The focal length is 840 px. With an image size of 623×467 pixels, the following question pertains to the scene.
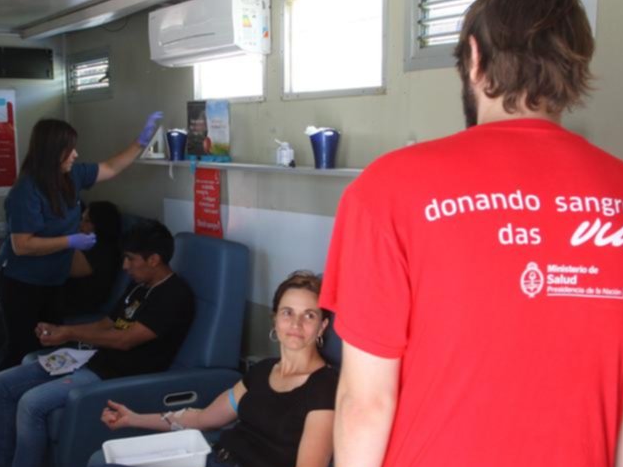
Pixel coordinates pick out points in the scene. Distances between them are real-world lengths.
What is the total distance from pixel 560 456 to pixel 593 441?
6 cm

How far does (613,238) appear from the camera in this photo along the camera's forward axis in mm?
1079

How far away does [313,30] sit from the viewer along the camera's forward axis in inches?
120

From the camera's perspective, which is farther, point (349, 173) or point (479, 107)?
point (349, 173)

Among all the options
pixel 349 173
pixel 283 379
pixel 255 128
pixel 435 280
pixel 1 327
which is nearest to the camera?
pixel 435 280

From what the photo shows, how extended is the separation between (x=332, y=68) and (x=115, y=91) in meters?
1.82

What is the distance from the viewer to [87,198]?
16.1 ft

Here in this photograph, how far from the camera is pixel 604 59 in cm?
213

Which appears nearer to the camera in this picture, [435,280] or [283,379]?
[435,280]

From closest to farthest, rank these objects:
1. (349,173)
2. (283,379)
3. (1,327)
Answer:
(283,379), (349,173), (1,327)

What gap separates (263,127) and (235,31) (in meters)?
0.41

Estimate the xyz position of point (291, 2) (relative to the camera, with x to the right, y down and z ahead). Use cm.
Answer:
(-7, -84, 311)

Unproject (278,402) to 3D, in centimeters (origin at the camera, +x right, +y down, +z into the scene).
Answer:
(-9, 44, 217)

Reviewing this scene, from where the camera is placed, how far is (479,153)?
107 centimetres

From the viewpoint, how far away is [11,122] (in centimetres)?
485

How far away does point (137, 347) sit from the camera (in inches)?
122

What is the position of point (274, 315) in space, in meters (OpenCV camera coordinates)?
(-0.10, 0.22, 2.29)

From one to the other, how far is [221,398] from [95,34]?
2.79 metres

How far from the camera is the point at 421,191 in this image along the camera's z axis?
3.43 ft

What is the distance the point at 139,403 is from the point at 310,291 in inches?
40.5

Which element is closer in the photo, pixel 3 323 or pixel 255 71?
pixel 255 71

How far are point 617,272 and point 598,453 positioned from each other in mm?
246

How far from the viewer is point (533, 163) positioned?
1.07 meters
